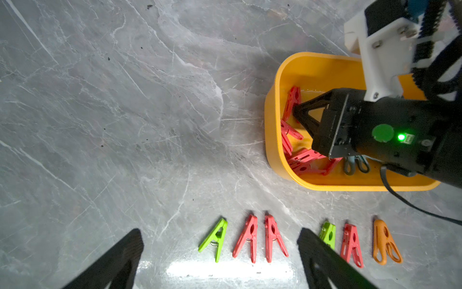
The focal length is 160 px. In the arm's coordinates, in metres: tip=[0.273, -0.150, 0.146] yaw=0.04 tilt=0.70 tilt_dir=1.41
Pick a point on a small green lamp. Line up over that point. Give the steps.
Small green lamp: pixel (401, 136)
Where the gripper would land: (207, 205)
Error right in the picture: about 0.129 m
Error up in the picture: about 0.060 m
Picture right, in the arm's axes = (cos(yaw), sin(yaw)) = (cos(0.04), sin(0.04)) = (0.999, 0.040)
Picture up, in the arm's axes = (-sin(yaw), cos(yaw)) = (-0.040, 0.999)
Move = error right * picture right + error up * picture up = 0.129 * (0.999, 0.040) + 0.060 * (-0.040, 0.999) = (0.126, 0.065) m
Goal = tip + move = (0.273, -0.150) + (0.126, 0.065) = (0.399, -0.085) m
Length of the move = sqrt(0.126^2 + 0.065^2) = 0.142 m
Already lined up (within 0.02 m)? 0.142 >= 0.02, so no
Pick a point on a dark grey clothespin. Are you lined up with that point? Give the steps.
Dark grey clothespin: pixel (352, 166)
Where the gripper would land: (207, 205)
Error right in the picture: about 0.218 m
Error up in the picture: about 0.051 m
Picture right, in the arm's axes = (cos(yaw), sin(yaw)) = (cos(0.04), sin(0.04)) = (0.999, 0.040)
Picture up, in the arm's axes = (-sin(yaw), cos(yaw)) = (-0.040, 0.999)
Move = error right * picture right + error up * picture up = 0.218 * (0.999, 0.040) + 0.051 * (-0.040, 0.999) = (0.216, 0.060) m
Goal = tip + move = (0.273, -0.150) + (0.216, 0.060) = (0.489, -0.090) m
Length of the move = sqrt(0.216^2 + 0.060^2) = 0.224 m
Lined up (within 0.02 m)? 0.224 >= 0.02, so no
